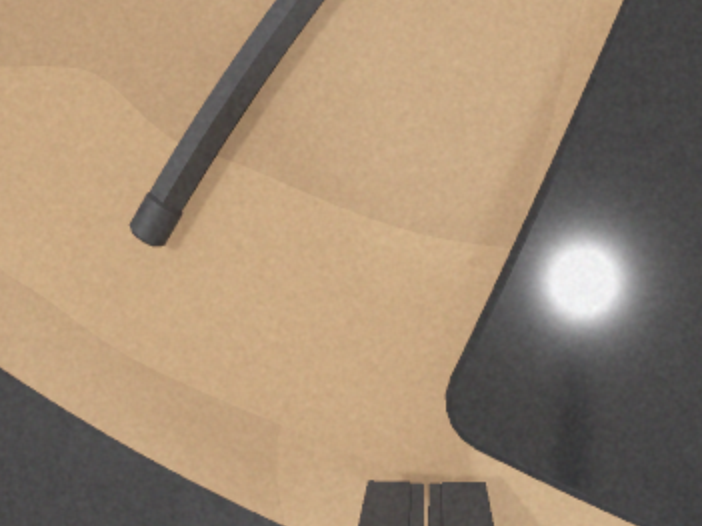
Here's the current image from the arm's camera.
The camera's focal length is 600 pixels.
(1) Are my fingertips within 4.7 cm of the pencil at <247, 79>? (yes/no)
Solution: no
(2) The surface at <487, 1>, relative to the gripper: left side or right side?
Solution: I'd say right.
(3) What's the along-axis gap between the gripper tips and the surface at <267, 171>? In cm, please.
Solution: Approx. 5.0 cm.
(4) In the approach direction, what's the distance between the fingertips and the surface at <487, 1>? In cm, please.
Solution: 6.3 cm in the pointing direction.
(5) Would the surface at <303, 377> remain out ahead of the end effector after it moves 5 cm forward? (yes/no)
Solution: no
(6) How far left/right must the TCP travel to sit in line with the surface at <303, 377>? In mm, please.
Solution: 26 mm left, more or less.
